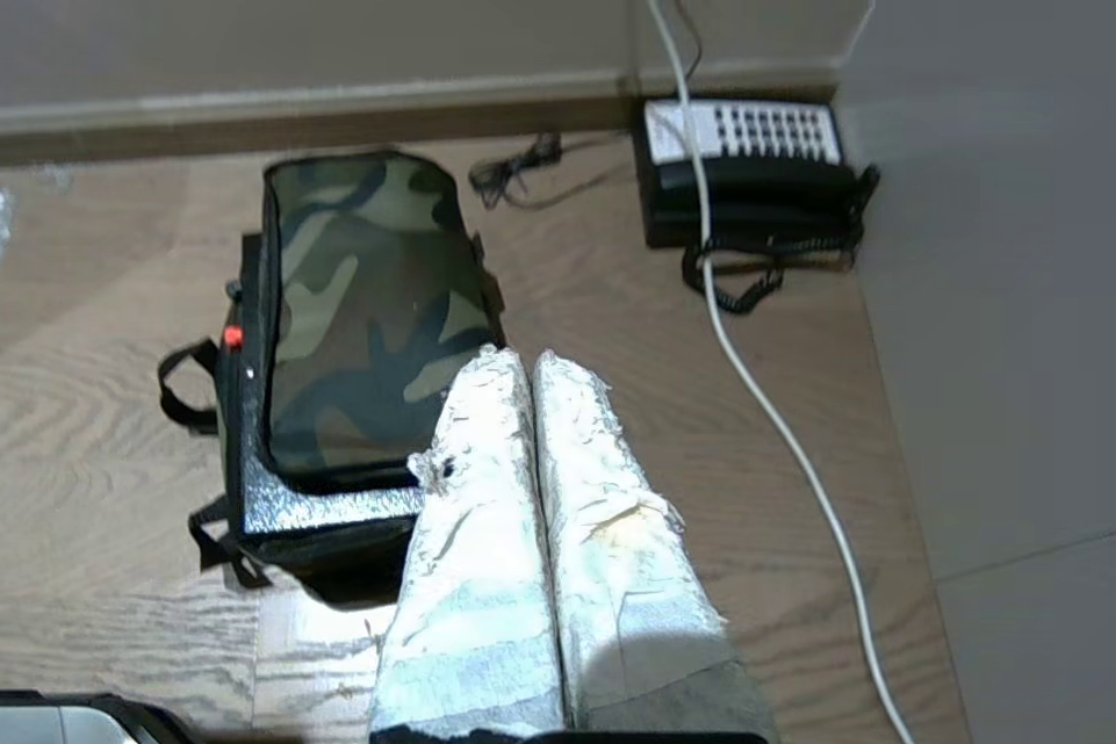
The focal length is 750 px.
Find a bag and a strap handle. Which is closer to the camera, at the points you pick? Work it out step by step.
Bag: pixel (364, 294), depth ≈ 59.5 cm
Strap handle: pixel (188, 416), depth ≈ 73.5 cm
Comparison: 59.5 < 73.5
Closer: bag
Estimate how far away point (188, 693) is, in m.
0.660
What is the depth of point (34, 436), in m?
0.756
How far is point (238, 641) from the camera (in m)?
0.674
